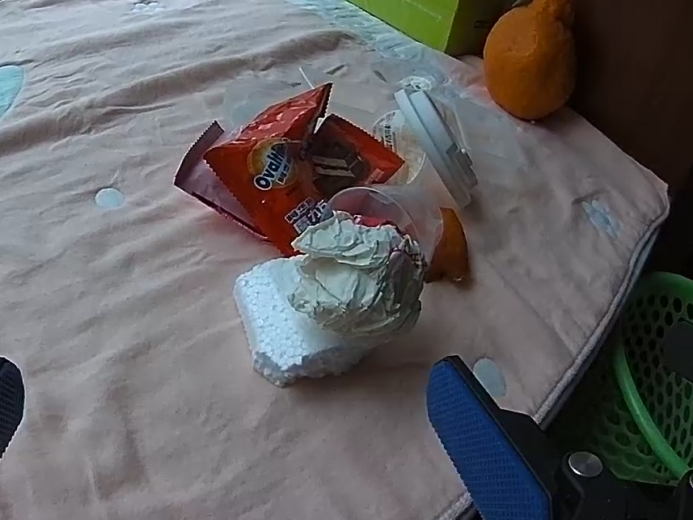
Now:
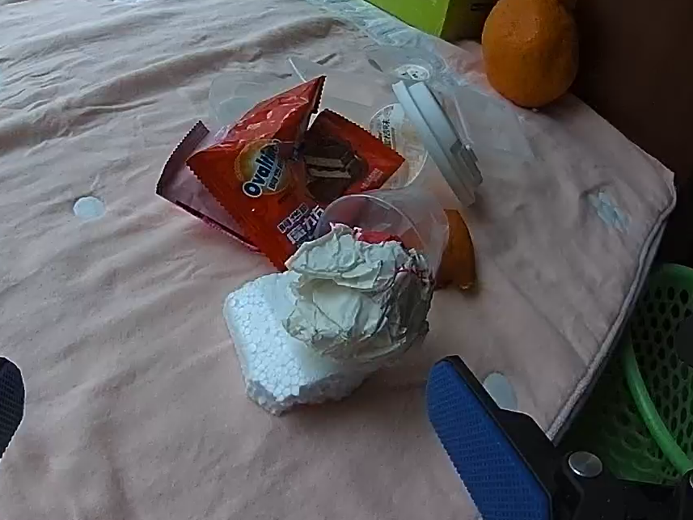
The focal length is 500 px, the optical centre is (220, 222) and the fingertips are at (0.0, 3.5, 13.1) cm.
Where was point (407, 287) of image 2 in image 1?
[401, 266]
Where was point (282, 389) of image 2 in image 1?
[286, 359]
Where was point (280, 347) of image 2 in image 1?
[285, 322]
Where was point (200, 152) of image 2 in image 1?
[216, 148]
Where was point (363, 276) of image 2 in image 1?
[361, 254]
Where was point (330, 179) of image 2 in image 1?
[334, 177]
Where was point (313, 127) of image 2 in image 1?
[320, 130]
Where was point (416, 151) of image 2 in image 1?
[414, 154]
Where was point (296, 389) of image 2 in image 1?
[299, 359]
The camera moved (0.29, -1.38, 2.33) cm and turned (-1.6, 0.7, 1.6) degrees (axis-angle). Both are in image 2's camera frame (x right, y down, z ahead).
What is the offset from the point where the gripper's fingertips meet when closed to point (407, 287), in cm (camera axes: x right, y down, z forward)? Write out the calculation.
Match in image 1: (401, 266)
Lens distortion: small
Corrected for the turn = (401, 266) rotated by (1.6, -0.7, -1.6) degrees = (395, 247)
Disparity in y = 247 − 287 = -40 px
Pixels from centre = 247 − 222 = 25 px
Depth = (focal length × move down − pixels from centre × move ahead) / disparity = (500 × (-1.38) − 25 × 2.33) / (-40) = (-690 − 58.25) / (-40) = -748.25 / (-40) = 18.7 cm
Right of the camera ≈ 7.4 cm
Down from the camera ≈ 2.6 cm
From the fingertips = (right, down, depth) − fingertips = (7.4, 2.6, 18.7) − (0.0, 3.5, 13.1) = (7.4, -0.9, 5.6) cm
Between the fingers? no
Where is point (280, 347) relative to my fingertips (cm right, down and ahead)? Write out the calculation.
Match in image 1: (285, 322)
Lens distortion: small
Corrected for the turn = (285, 322) rotated by (1.6, -0.7, -1.6) degrees = (281, 306)
Disparity in y = 306 − 347 = -41 px
Pixels from centre = 306 − 222 = 84 px
Depth = (focal length × move down − pixels from centre × move ahead) / disparity = (500 × (-1.38) − 84 × 2.33) / (-41) = (-690 − 195.72) / (-41) = -885.72 / (-41) = 21.6 cm
Right of the camera ≈ 2.6 cm
Down from the camera ≈ 5.6 cm
From the fingertips = (right, down, depth) − fingertips = (2.6, 5.6, 21.6) − (0.0, 3.5, 13.1) = (2.6, 2.1, 8.5) cm
Between the fingers? no
